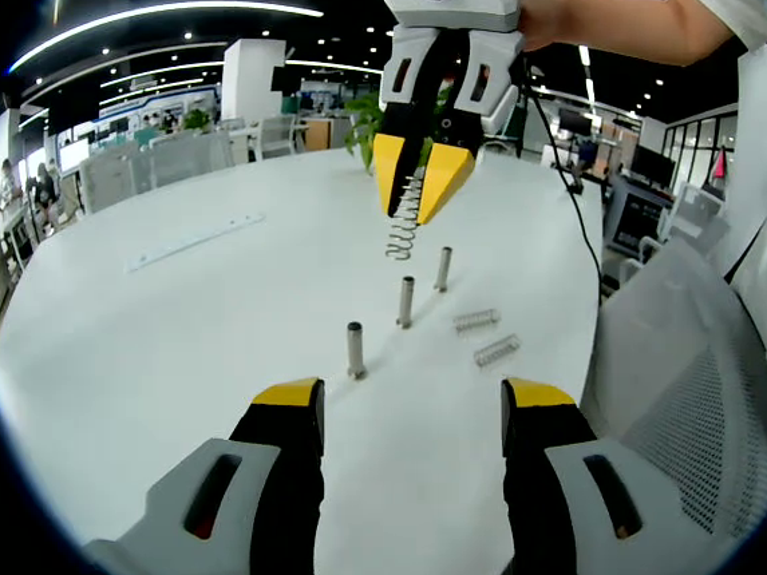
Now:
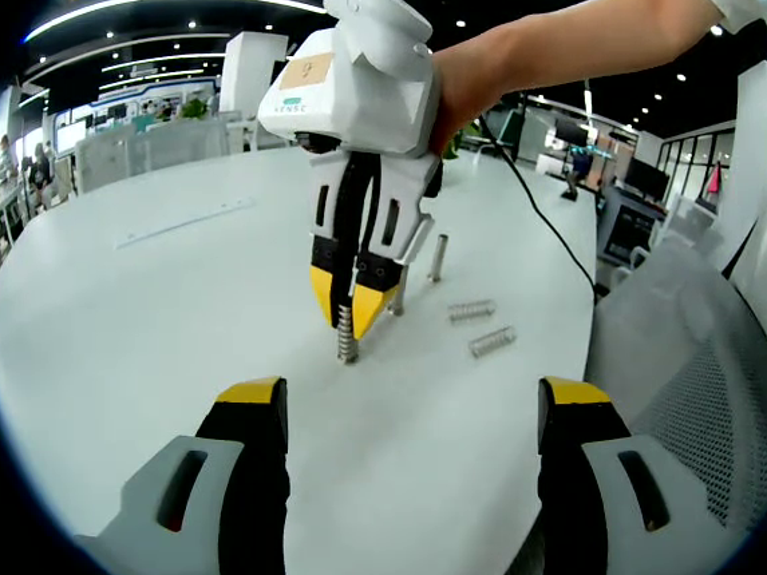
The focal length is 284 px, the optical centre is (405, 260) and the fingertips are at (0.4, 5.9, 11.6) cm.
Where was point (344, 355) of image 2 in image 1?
[353, 370]
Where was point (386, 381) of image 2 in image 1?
[393, 395]
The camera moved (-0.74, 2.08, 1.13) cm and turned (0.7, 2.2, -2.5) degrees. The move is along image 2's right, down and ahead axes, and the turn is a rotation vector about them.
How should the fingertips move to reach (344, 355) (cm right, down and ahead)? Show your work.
Same point in image 1: (353, 370)
Lens distortion: too large to triangulate
Depth: about 21.1 cm
Right of the camera: about -4.8 cm
Down from the camera: about 7.5 cm
Offset = (right, down, depth) - fingertips = (-4.8, 7.5, 21.1) - (0.4, 5.9, 11.6) = (-5.2, 1.6, 9.5) cm
Between the fingers? no
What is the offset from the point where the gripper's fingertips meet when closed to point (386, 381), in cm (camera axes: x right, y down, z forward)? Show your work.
Same point in image 1: (393, 395)
Lens distortion: too large to triangulate
Depth: about 20.6 cm
Right of the camera: about -1.5 cm
Down from the camera: about 9.5 cm
Offset = (right, down, depth) - fingertips = (-1.5, 9.5, 20.6) - (0.4, 5.9, 11.6) = (-1.9, 3.6, 9.0) cm
Between the fingers? no
